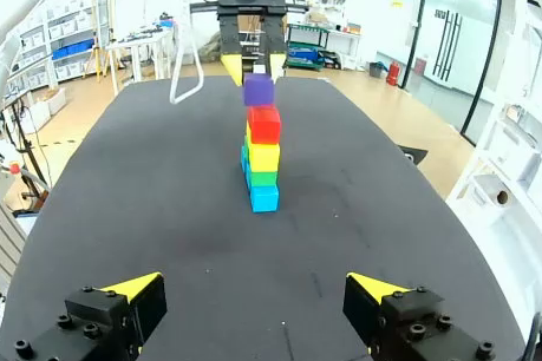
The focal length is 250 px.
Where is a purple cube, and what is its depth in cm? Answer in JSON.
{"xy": [258, 85], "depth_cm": 24.3}
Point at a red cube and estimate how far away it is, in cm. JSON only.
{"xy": [265, 122], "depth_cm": 25.6}
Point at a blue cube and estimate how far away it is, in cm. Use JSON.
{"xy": [265, 197], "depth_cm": 30.4}
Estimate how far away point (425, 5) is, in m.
2.613
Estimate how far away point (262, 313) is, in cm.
21.8
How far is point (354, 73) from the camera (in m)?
3.897
